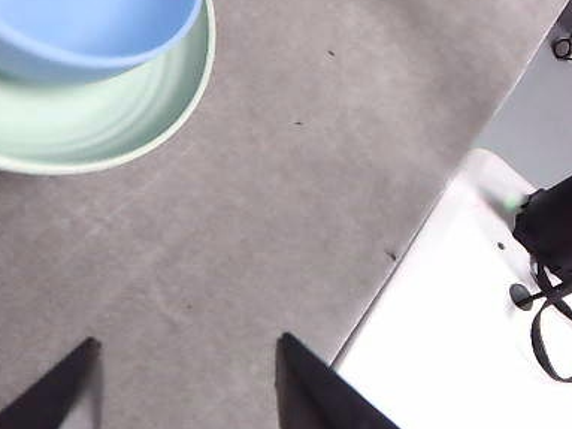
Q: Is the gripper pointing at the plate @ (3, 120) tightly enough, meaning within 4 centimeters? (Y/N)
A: N
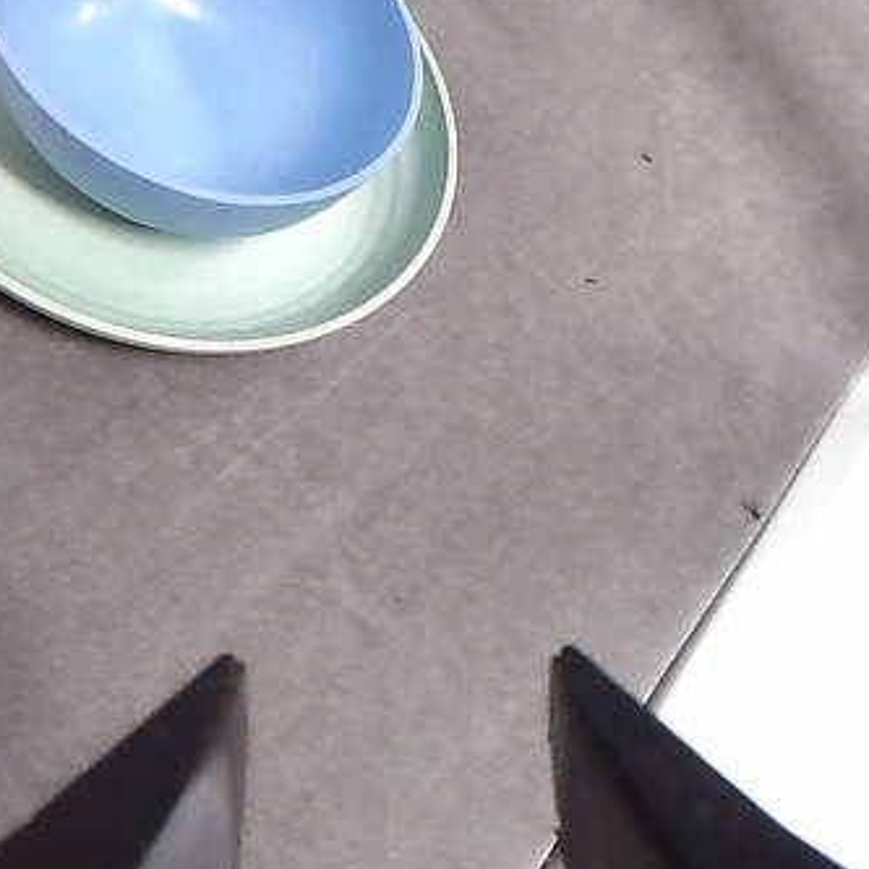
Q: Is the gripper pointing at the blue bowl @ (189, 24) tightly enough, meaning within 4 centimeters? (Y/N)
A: N
